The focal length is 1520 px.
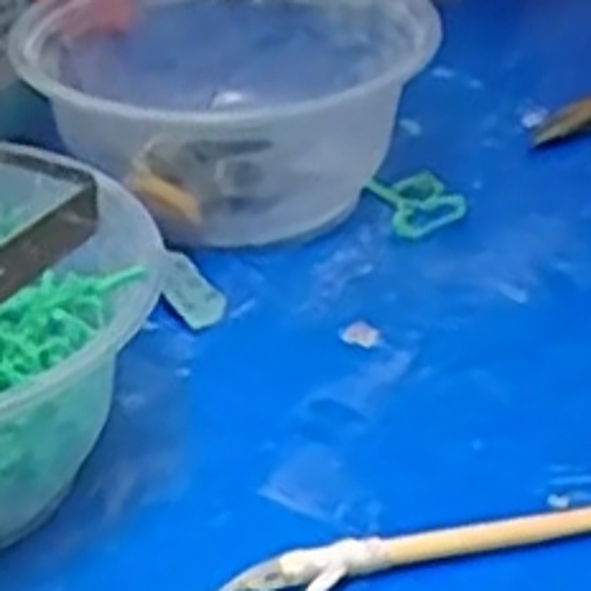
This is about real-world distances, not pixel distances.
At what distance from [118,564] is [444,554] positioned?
0.252ft

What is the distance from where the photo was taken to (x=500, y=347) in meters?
0.437

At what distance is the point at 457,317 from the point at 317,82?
12.6cm

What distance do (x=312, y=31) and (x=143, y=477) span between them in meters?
0.210

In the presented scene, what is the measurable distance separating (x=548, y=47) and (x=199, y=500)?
357 mm

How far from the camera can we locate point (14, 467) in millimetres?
345

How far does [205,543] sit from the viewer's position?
36.4 centimetres

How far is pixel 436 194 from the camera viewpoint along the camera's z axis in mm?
509

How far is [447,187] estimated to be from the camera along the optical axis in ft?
1.682

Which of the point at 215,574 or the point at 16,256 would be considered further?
the point at 215,574

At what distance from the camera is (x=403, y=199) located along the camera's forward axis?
0.510m

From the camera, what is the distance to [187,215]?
0.466 m

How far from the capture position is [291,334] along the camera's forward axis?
44.5 cm

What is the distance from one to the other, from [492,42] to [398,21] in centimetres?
17.0

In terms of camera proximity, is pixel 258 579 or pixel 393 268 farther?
pixel 393 268

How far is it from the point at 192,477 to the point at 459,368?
8.7cm

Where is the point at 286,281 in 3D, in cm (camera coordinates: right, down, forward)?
(-0.3, -0.4, 46.8)

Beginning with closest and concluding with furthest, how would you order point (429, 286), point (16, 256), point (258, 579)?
point (16, 256), point (258, 579), point (429, 286)

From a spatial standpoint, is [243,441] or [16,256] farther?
[243,441]

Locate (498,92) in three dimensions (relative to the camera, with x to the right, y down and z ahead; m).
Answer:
(0.077, -0.077, 0.587)

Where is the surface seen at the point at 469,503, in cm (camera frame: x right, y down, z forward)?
(4.3, 5.1, 37.8)

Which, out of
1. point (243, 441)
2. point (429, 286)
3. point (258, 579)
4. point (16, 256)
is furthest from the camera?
point (429, 286)

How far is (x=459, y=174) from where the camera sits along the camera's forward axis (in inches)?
20.74
